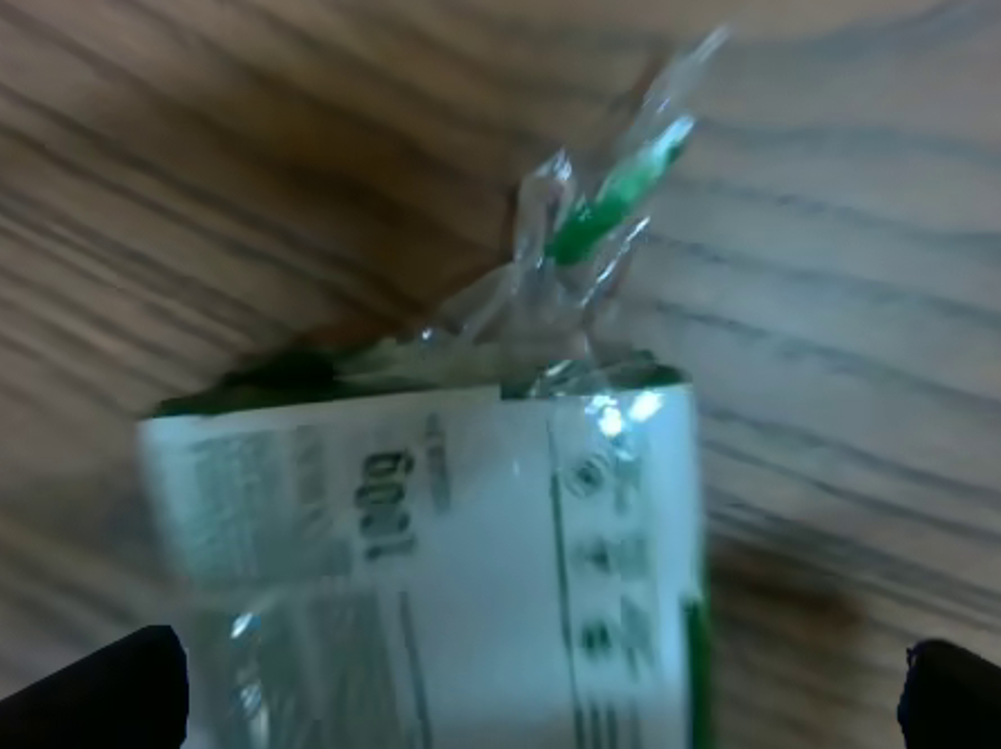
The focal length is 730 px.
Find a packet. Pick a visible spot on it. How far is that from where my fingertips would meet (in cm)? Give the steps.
Where the fingertips would meet: at (543, 665), depth ≈ 9.5 cm
Packet: at (437, 563), depth ≈ 7.4 cm
Forward = object depth - fingertip depth = 7.4 - 9.5 = -2.1 cm
Right of the fingertips ≈ -1.1 cm
Down from the fingertips ≈ -1.8 cm
Straight-line distance = sqrt(forward^2 + right^2 + down^2) = sqrt((-2.1)^2 + (-1.1)^2 + (-1.8)^2) = 3.0 cm
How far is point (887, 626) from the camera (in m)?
0.107
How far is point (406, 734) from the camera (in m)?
0.077
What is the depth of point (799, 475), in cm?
10.3
